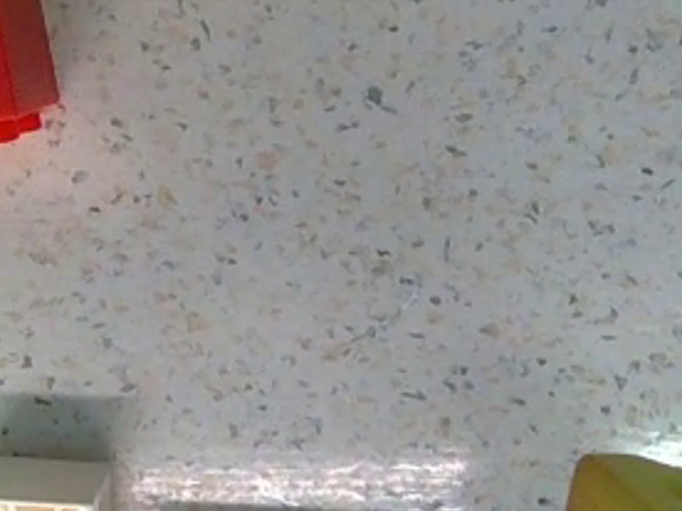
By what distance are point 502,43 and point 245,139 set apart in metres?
0.058

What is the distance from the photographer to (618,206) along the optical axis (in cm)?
21.6

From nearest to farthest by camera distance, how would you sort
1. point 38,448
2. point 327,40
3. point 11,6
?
point 11,6, point 327,40, point 38,448

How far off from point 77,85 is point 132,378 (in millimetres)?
69

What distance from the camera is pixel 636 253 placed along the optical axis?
21.9 cm

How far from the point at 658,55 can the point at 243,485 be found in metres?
0.133

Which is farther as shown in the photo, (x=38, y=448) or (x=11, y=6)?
(x=38, y=448)

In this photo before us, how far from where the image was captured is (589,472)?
0.094 metres

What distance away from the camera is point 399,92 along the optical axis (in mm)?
209

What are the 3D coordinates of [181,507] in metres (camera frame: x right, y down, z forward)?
(-0.038, 0.059, 0.232)

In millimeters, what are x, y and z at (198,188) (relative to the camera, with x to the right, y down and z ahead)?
(-32, -15, 213)

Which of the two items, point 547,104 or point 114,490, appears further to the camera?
point 114,490

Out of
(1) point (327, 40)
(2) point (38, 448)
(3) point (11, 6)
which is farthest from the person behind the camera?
(2) point (38, 448)

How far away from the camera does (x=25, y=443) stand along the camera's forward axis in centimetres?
22.8

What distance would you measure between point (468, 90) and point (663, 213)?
0.050 meters

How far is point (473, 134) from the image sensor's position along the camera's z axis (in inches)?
8.32

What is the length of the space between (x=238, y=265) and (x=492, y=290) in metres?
0.056

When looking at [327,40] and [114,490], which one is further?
[114,490]

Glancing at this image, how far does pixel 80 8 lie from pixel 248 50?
38 millimetres

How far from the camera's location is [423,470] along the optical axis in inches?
9.09

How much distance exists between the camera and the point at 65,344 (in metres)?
0.222

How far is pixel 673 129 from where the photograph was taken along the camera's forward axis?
21.2cm

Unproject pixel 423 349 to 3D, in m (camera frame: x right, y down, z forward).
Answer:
(0.018, 0.020, 0.224)
